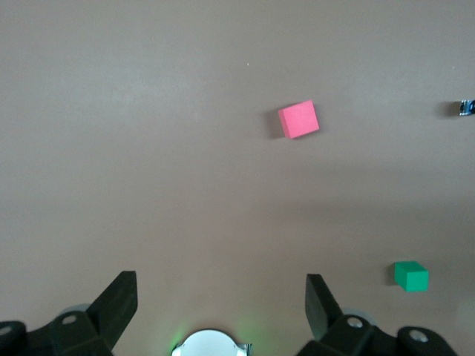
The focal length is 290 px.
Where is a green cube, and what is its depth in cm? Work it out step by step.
Pixel: (410, 276)
Edge pixels: (411, 261), (411, 291)
Size in pixels = 291 - 261 = 30 px
Physical size ~ 7.0 cm
Distance from the camera = focal length * physical size / size in pixels = 290 * 7.0 / 30 = 67.7 cm
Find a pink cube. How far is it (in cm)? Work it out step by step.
Pixel: (298, 119)
Edge pixels: (282, 125), (315, 114)
Size in pixels = sqrt((315 - 282)**2 + (125 - 114)**2) = 35 px
Physical size ~ 6.7 cm
Distance from the camera = focal length * physical size / size in pixels = 290 * 6.7 / 35 = 55.5 cm
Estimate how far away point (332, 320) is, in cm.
11.4
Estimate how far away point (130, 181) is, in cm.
64.2
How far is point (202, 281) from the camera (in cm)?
69.3
